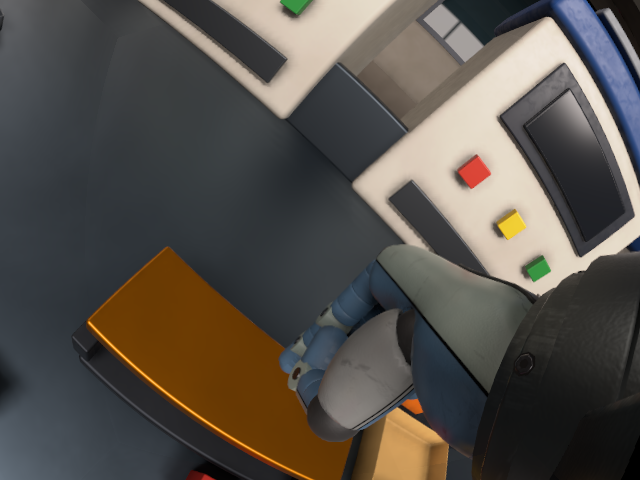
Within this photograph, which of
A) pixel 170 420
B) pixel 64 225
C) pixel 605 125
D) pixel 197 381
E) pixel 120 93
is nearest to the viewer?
pixel 197 381

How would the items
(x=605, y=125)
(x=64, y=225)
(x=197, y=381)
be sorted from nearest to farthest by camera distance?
(x=197, y=381) < (x=64, y=225) < (x=605, y=125)

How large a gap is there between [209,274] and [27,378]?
30.7 cm

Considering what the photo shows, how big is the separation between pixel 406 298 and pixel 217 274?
1.356 feet

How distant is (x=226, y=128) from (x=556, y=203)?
3.227 ft

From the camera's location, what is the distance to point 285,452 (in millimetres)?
238

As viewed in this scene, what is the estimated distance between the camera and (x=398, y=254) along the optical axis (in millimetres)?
103

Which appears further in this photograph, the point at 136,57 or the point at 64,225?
the point at 136,57

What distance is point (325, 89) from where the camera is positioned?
2.742ft

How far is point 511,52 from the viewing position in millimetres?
581

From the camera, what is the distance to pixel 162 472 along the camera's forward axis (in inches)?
9.13

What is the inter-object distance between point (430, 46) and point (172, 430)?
398.4 centimetres

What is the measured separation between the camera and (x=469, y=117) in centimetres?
71.8

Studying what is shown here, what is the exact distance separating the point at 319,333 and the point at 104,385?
305 millimetres

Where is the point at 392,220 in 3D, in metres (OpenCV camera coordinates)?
(0.237, -0.064, 0.957)

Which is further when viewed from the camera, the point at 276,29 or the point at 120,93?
the point at 276,29

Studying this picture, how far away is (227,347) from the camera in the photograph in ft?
0.886

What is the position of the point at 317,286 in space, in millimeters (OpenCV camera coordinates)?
(-5, 93, 590)

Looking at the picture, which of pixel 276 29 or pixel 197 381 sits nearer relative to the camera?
pixel 197 381

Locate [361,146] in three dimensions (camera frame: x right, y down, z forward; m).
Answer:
(0.130, -0.293, 0.901)

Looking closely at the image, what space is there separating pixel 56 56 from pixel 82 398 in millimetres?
704

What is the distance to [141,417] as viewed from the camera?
25.8cm

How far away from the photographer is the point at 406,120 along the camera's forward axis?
3.603ft
